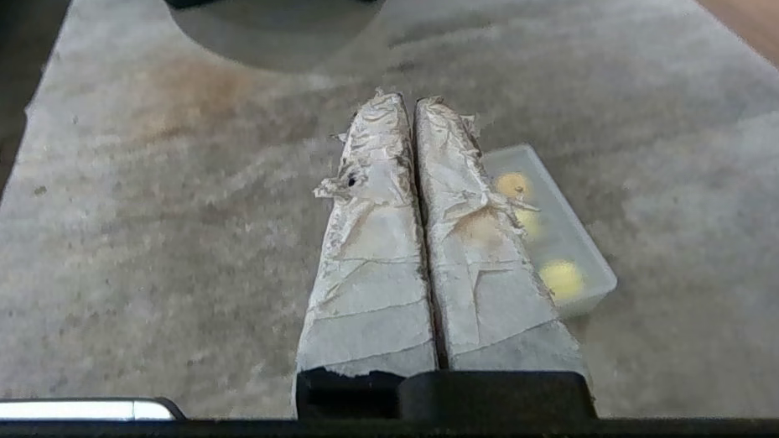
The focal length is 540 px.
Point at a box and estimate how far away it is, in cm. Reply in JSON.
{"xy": [592, 294], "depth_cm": 69.3}
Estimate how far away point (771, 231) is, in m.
0.824
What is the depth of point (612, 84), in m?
1.079
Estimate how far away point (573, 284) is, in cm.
72.6
